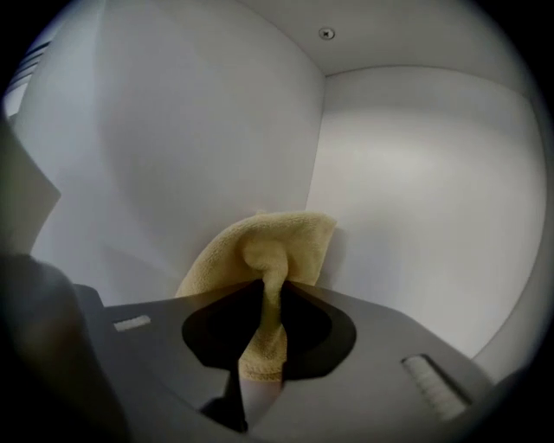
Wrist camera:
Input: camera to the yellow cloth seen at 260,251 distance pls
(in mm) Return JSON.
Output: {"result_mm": 100}
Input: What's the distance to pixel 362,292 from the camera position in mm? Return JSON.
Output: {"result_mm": 107}
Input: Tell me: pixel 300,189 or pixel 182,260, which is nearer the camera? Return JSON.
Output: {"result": "pixel 182,260"}
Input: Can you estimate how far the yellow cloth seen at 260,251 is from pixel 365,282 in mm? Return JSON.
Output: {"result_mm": 105}
